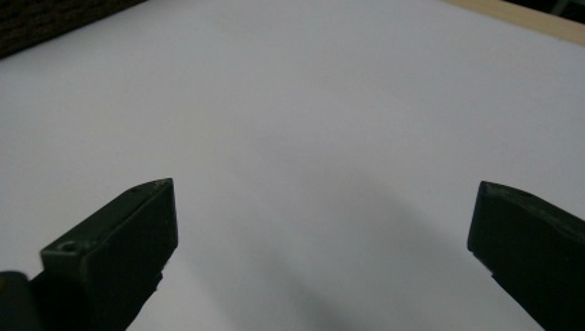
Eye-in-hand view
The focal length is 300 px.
How far is the spot at pixel <137, 293> from where the picture was taken (m)? Digits only. Answer: 0.066
Distance of the spot at pixel <32, 193> from the lens (m)? Digits only. Answer: 0.205
From the viewpoint of this shot, is the spot at pixel <273, 151> under 0.1 metres away? (yes/no) Answer: no
For the spot at pixel <519, 293> and the spot at pixel <512, 94>, whose distance to the camera is larger? Answer: spot at pixel <512, 94>
The spot at pixel <425, 188> — depth (m)? Digits only. Answer: 0.198
Based on this photo, what's the distance between the spot at pixel <32, 193> and the spot at pixel <512, 94> (m)? Digits only. Answer: 0.376
Give the 3D distance separating the spot at pixel <130, 94> and the spot at pixel <137, 293>. I need it in m. Digits only. Answer: 0.241
